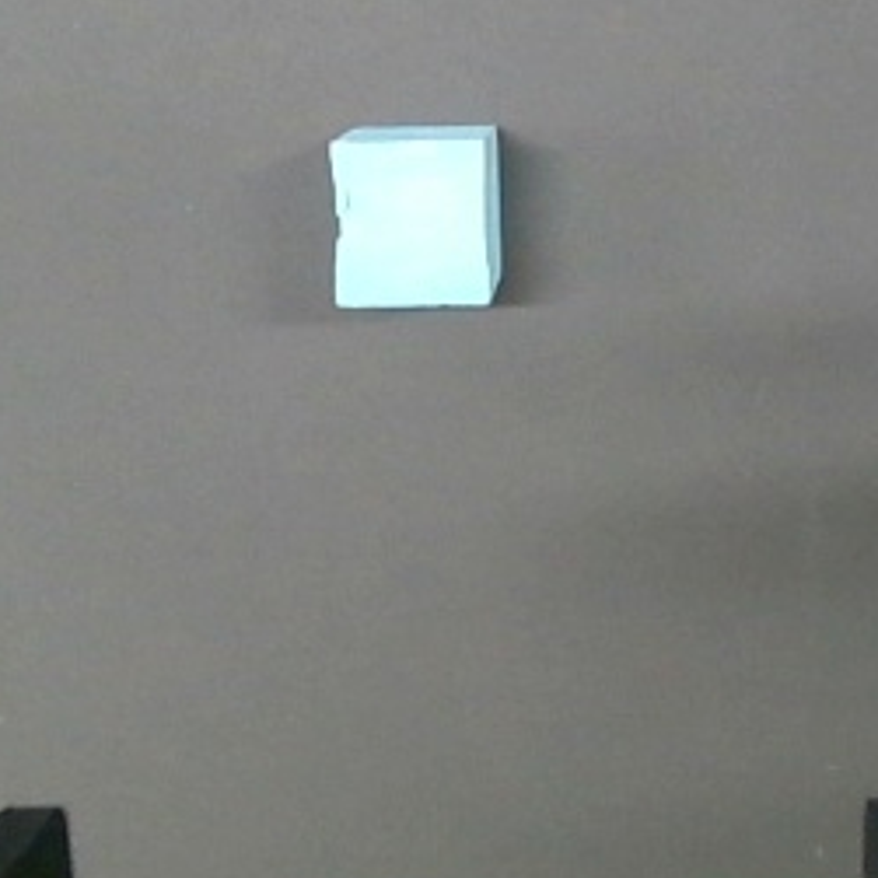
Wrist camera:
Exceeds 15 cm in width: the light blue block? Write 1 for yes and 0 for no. 0
